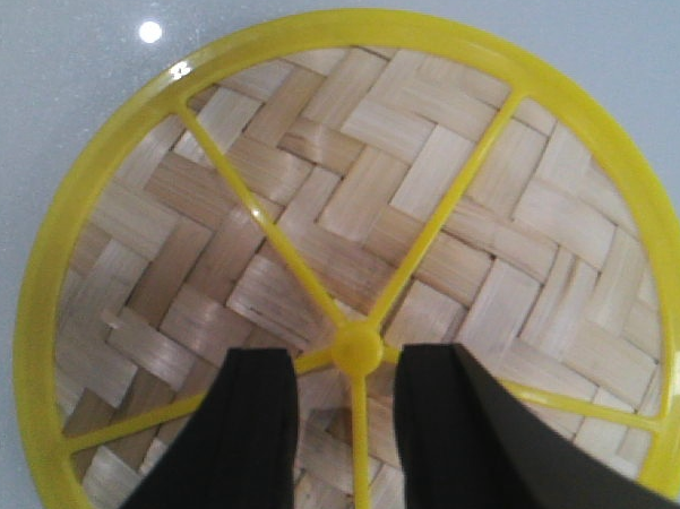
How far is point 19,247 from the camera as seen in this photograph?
0.659 ft

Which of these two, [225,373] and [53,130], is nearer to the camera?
[225,373]

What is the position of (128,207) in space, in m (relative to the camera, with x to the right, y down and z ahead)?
(-0.067, -0.015, 0.177)

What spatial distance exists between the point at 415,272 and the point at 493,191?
0.118 ft

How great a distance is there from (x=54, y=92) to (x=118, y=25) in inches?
1.34

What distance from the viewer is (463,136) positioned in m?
0.17

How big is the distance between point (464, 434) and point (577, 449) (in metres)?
0.02

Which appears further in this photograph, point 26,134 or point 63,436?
point 26,134

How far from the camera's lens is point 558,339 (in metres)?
0.17

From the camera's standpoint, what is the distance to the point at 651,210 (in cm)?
18.1

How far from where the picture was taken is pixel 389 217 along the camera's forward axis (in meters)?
0.17

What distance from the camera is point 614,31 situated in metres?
0.21

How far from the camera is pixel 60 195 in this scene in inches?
7.19

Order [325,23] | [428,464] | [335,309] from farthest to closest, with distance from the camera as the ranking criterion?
1. [325,23]
2. [335,309]
3. [428,464]

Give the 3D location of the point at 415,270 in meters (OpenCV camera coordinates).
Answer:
(0.022, 0.005, 0.162)

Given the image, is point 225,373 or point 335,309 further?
point 335,309

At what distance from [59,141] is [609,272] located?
0.19 m

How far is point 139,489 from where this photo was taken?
0.07m

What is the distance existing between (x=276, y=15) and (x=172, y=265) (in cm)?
10.4

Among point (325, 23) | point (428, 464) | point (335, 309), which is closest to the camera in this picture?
point (428, 464)

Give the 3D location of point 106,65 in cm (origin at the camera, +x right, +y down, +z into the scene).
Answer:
(-8.7, -7.0, 20.6)

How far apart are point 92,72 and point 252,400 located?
165mm

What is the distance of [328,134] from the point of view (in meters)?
0.17
